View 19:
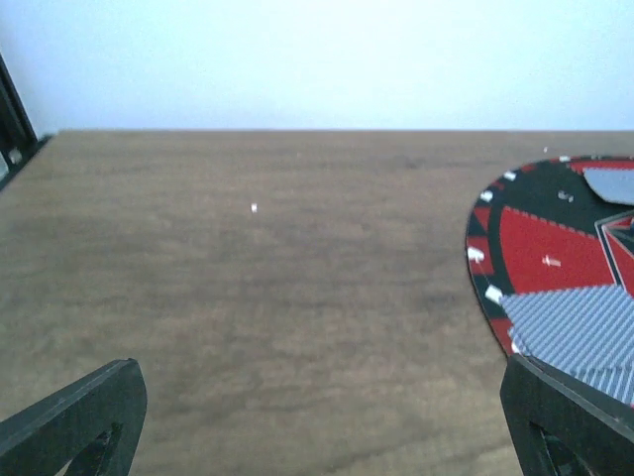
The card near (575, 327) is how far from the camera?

23.5 centimetres

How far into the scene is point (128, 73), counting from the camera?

41.9 centimetres

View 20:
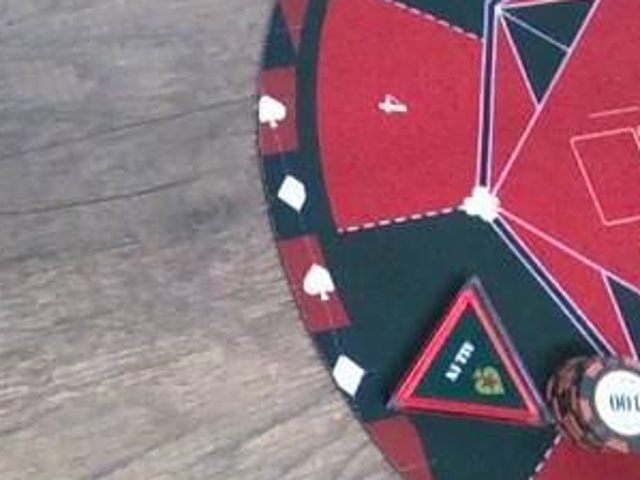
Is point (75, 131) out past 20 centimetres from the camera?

yes

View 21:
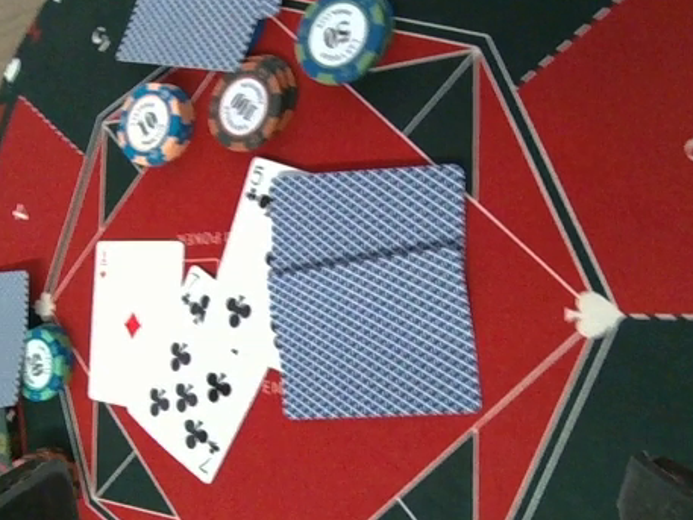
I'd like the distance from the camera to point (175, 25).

29.6 centimetres

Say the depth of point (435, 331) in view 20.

36.1 centimetres

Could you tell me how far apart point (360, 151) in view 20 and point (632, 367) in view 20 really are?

14.9 centimetres

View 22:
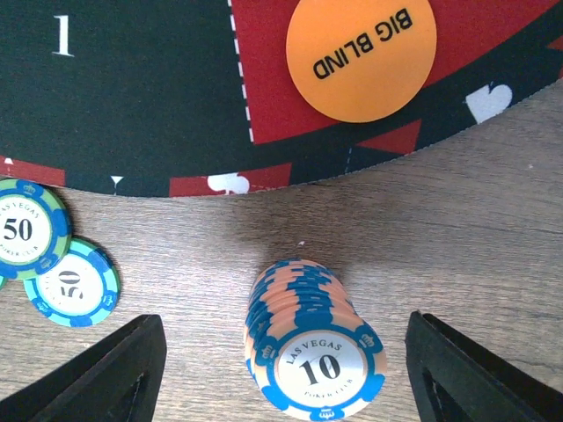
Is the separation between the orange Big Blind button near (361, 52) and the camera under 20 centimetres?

yes

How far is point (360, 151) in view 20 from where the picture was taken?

39.2 centimetres

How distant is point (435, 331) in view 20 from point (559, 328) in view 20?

6.0 centimetres

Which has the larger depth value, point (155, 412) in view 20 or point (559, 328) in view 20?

point (559, 328) in view 20

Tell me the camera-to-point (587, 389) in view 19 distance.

7.4 centimetres

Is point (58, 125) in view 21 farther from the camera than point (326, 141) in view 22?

yes

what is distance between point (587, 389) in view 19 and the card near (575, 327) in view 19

19.4 centimetres

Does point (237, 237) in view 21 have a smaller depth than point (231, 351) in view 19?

no

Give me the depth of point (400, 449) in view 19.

18.3 centimetres

